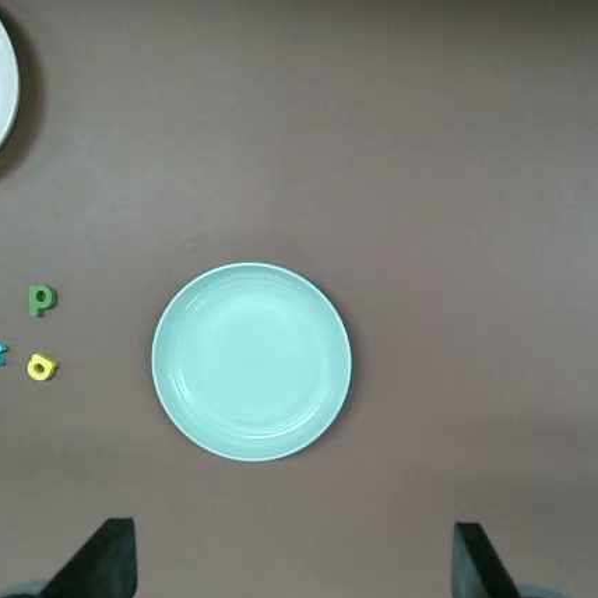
1. How far apart are the fingertips and the plate at column 252, row 362?
approximately 15.8 in
